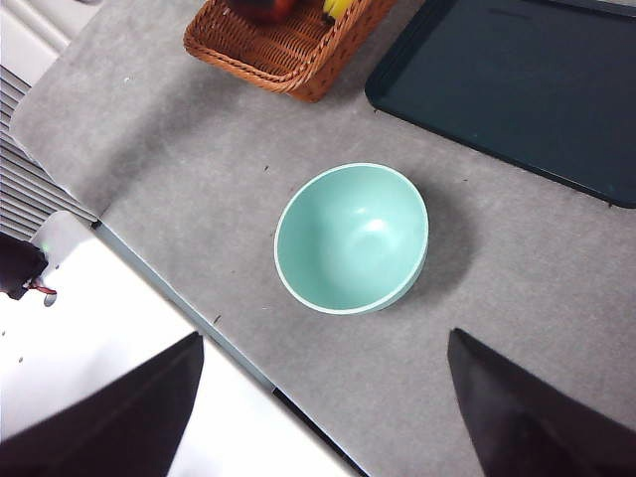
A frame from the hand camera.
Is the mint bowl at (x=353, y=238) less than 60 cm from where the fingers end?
Yes
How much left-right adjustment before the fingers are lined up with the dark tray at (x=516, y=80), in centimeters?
From here, 16.1 cm to the right.
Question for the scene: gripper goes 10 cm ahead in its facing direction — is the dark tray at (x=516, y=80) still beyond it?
Yes
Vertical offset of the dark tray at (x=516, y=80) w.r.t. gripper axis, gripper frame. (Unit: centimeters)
Roughly 5.8 cm up.
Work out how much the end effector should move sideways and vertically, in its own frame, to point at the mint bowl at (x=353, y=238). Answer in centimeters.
You'd move 2.3 cm to the right and 6.5 cm down.
